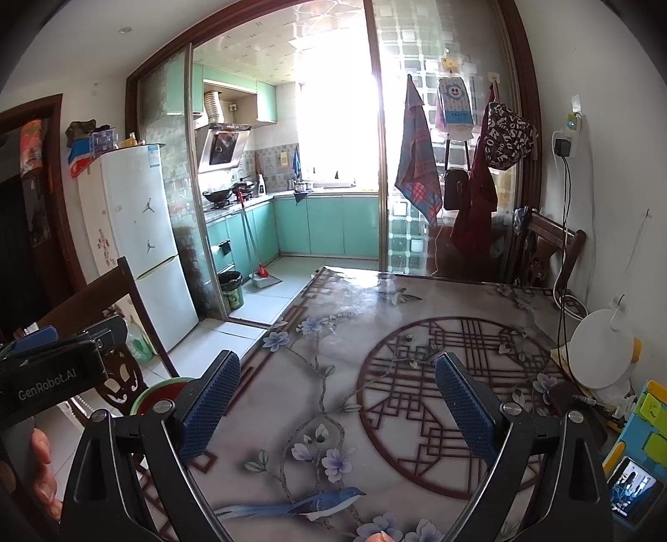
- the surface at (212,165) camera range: 233.8 centimeters
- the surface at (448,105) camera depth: 80.9 centimeters
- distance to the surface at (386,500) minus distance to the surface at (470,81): -59.3 centimeters
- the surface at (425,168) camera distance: 100.8 centimeters
